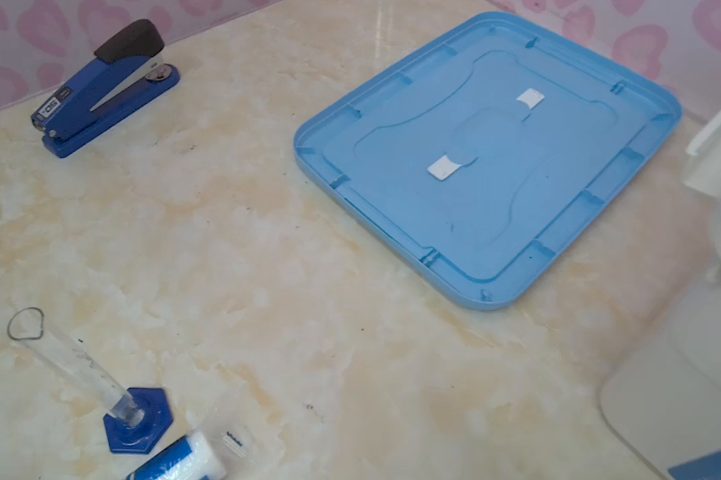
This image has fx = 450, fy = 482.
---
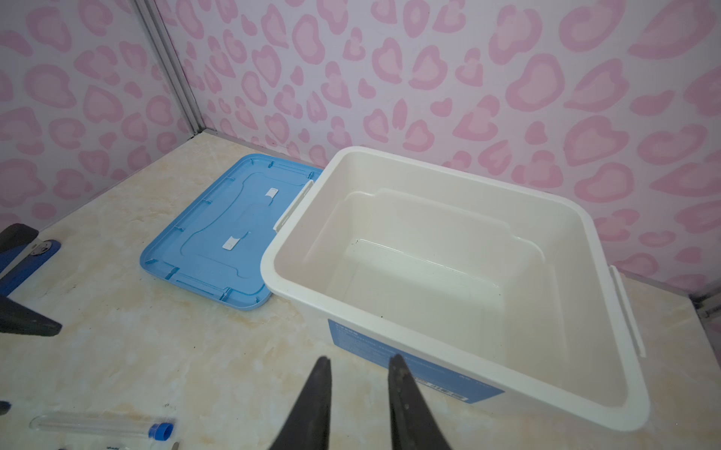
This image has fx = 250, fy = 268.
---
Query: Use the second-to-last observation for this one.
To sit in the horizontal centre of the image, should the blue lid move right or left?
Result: left
